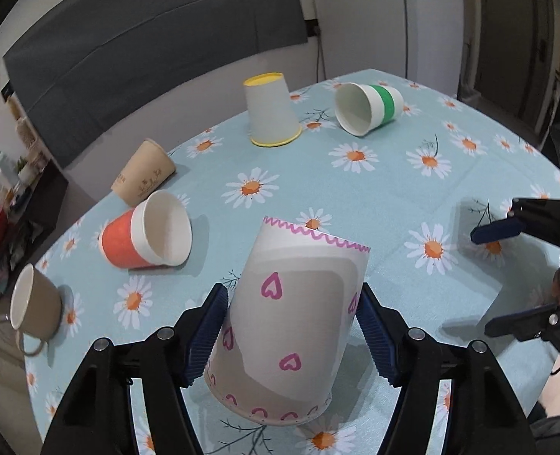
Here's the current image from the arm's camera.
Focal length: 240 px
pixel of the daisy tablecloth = (367, 185)
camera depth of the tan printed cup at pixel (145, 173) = 27 cm
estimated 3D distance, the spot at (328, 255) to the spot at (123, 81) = 89 cm
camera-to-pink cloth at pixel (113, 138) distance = not visible
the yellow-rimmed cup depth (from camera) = 28 cm
